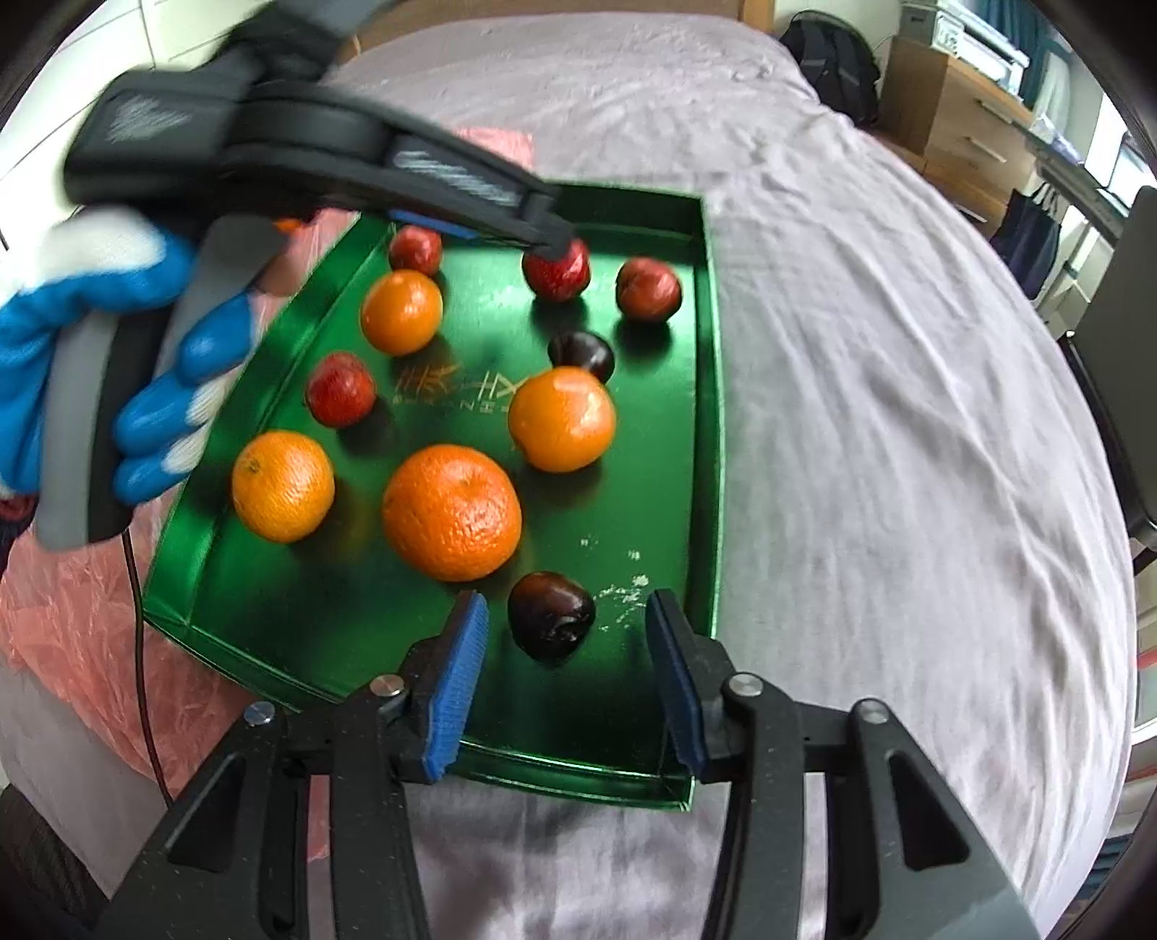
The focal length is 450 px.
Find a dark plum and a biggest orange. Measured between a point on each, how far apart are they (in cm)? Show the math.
Dark plum: at (552, 615), depth ~ 12.4 cm
Biggest orange: at (453, 512), depth ~ 12.6 cm
Gap in the image plane ~ 4.1 cm
Depth gap = 12.6 - 12.4 = 0.2 cm
Total distance = sqrt(gap in the image plane**2 + depth gap**2) = sqrt(4.1**2 + 0.2**2) = 4.1 cm
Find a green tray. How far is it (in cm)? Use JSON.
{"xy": [713, 449], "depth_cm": 14.5}
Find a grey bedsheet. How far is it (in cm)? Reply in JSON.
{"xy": [904, 406], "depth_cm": 16.5}
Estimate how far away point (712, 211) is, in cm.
25.8
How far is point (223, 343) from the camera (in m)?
0.090
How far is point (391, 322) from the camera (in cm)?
18.0
